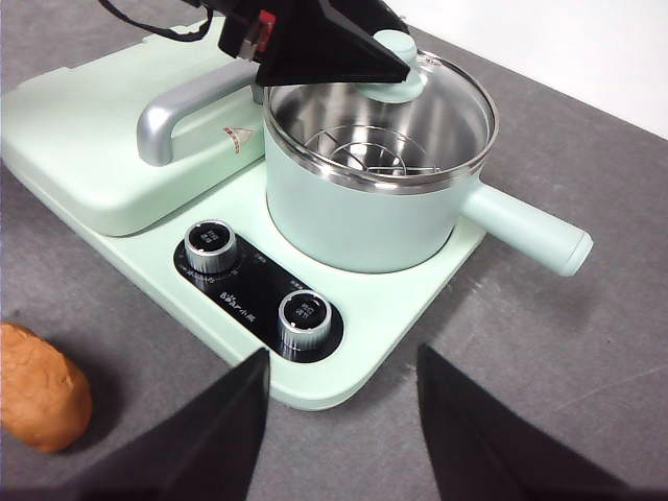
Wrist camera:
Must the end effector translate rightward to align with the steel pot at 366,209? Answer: yes
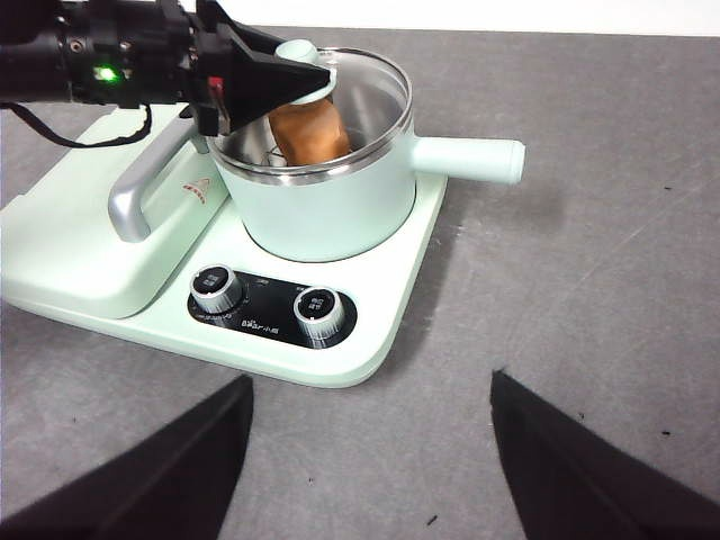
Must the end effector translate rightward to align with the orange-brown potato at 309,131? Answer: no
